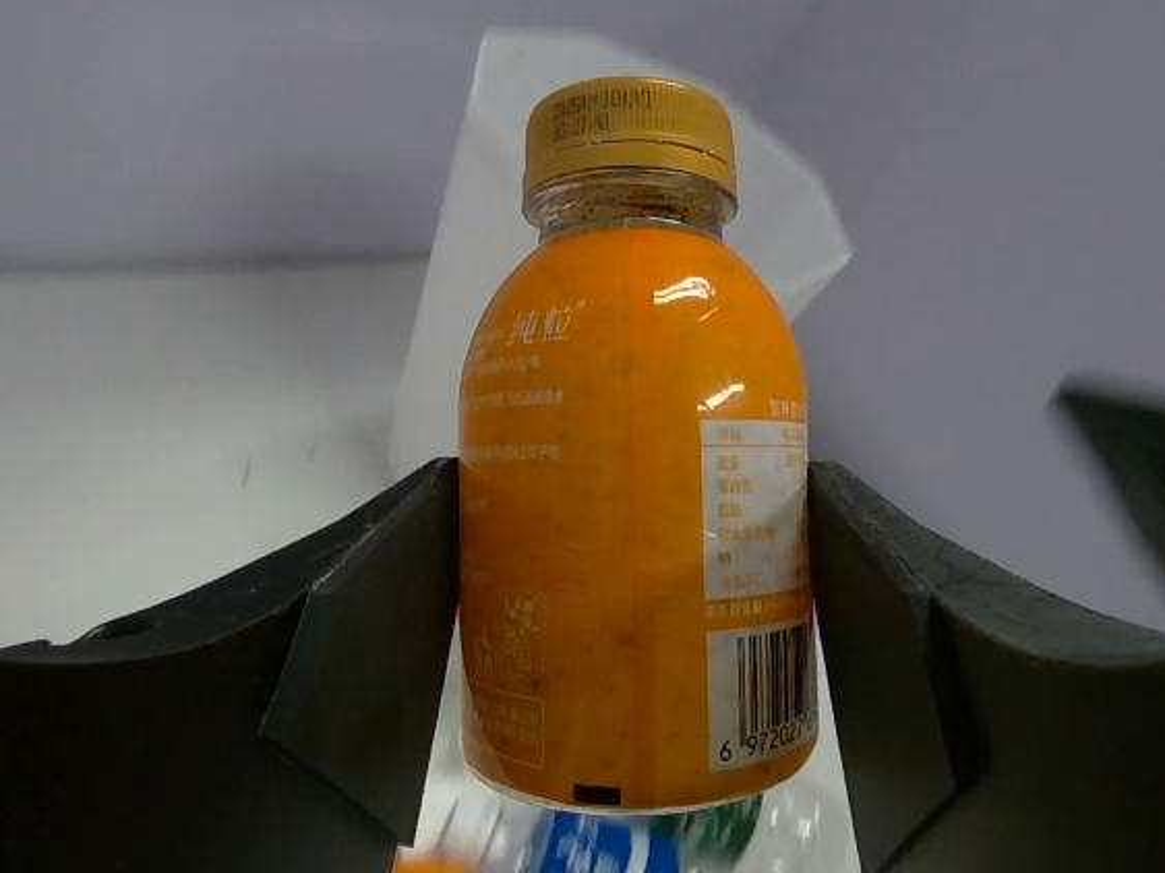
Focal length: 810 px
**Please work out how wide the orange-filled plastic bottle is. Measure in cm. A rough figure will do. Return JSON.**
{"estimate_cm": 6}

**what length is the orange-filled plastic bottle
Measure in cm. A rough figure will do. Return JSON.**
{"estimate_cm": 11}

